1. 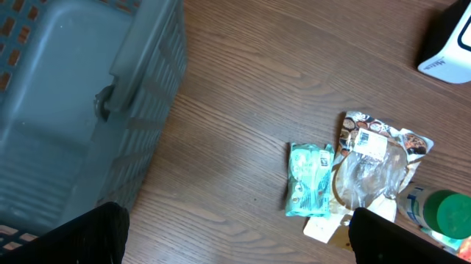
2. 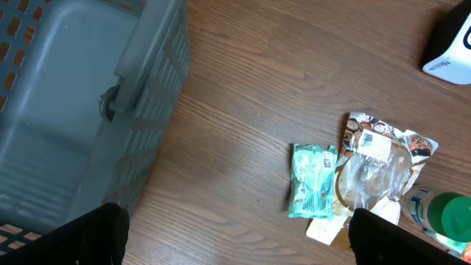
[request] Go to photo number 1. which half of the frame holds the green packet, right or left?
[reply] right
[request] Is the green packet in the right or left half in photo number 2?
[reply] right
